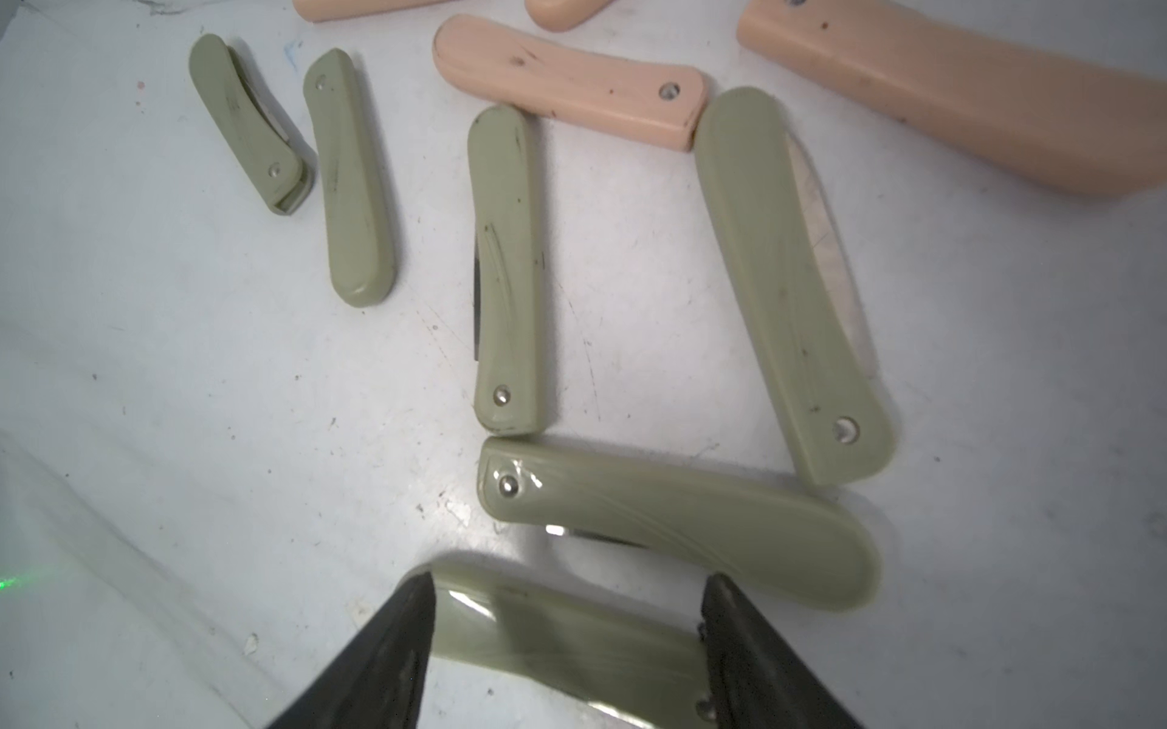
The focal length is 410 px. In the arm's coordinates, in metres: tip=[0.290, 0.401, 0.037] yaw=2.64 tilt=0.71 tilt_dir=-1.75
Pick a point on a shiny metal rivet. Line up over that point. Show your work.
Shiny metal rivet: pixel (845, 426)
Where the gripper would land: (588, 574)
Offset right in the picture ~ 0.063 m
Offset up in the picture ~ 0.038 m
Picture right, in the arm's axes = (cos(yaw), sin(yaw)) = (cos(2.64), sin(2.64)) = (-0.877, 0.481)
Picture up, in the arm's axes = (-sin(yaw), cos(yaw)) = (-0.481, -0.877)
Move = offset right * picture right + offset up * picture up = 0.063 * (-0.877, 0.481) + 0.038 * (-0.481, -0.877) = (-0.074, -0.003) m
Goal = tip + move = (0.290, 0.401) + (-0.074, -0.003) = (0.216, 0.398) m
Distance to move = sqrt((-0.074)**2 + (-0.003)**2) = 0.074 m
Lined up to begin with (within 0.02 m)? 0.074 >= 0.02, so no
